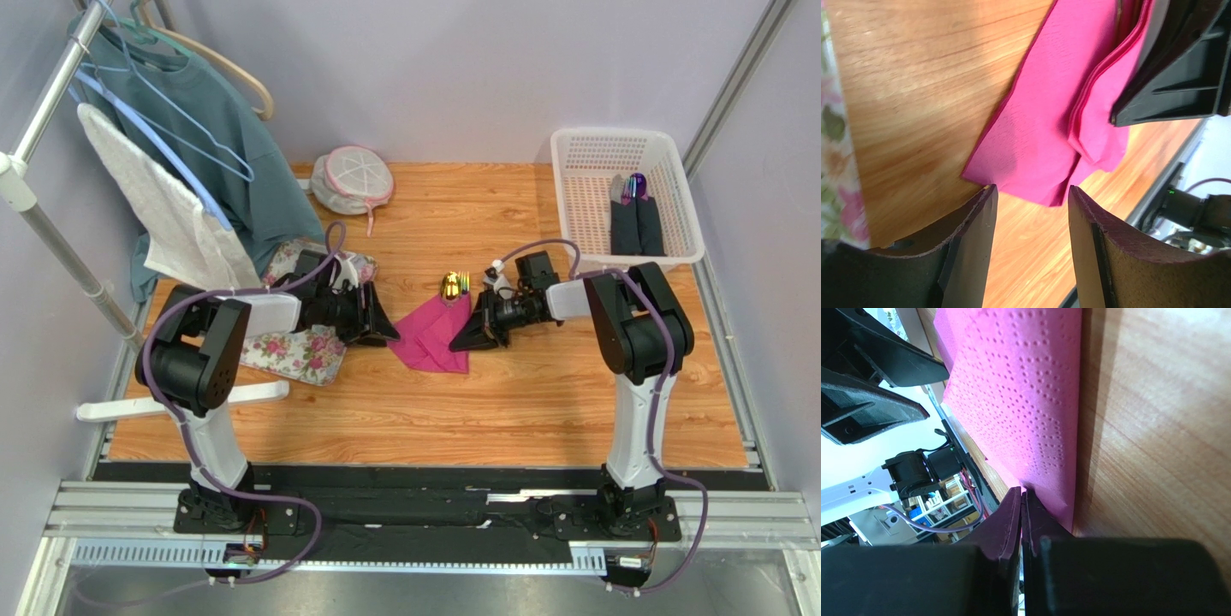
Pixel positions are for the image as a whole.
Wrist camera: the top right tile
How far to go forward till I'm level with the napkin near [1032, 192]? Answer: Approx. 0.7 inches
